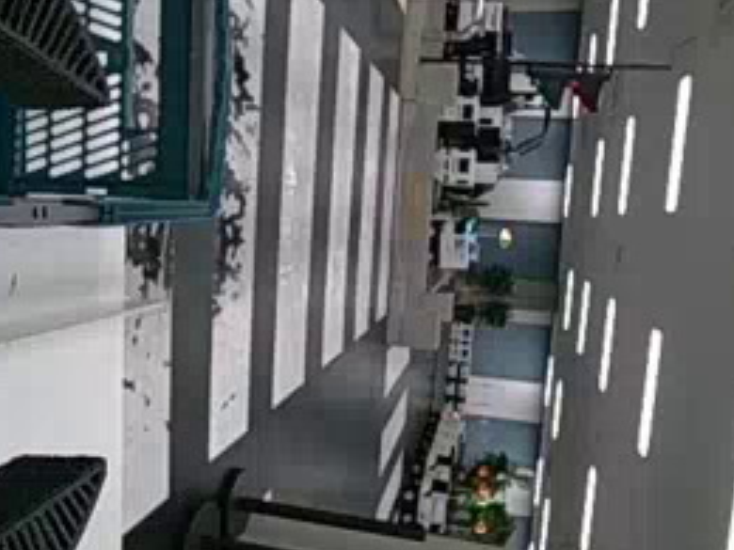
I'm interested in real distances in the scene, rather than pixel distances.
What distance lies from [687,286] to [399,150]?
2987 mm

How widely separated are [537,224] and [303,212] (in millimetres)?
11179

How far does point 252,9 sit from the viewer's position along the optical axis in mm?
2572

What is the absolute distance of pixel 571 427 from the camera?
10.341 m

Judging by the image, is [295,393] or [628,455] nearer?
[295,393]

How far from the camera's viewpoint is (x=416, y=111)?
688.1cm

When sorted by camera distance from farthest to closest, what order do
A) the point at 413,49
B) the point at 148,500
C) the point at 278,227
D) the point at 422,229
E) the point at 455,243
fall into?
the point at 455,243, the point at 422,229, the point at 413,49, the point at 278,227, the point at 148,500

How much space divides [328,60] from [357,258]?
5.467 feet

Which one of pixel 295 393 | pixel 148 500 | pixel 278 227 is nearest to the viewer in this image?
pixel 148 500

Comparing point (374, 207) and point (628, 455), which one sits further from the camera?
point (628, 455)

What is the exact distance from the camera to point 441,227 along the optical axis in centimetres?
904.6

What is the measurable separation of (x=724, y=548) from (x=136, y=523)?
12.419 ft

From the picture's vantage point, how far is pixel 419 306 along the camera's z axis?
7.278 metres

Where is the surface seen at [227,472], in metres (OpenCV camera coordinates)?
(-0.629, 0.888, 2.706)

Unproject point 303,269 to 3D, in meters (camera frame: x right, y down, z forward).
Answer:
(-0.372, -0.032, 3.540)

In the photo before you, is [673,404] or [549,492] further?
[549,492]

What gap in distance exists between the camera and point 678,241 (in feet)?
18.473

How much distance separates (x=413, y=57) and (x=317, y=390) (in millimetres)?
3709

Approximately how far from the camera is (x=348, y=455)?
5.210 meters

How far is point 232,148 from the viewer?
2478mm

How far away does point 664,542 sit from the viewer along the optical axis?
515.1cm

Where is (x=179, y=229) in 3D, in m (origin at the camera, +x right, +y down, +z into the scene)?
(-0.663, -0.159, 2.127)

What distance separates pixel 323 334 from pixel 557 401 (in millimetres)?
9202
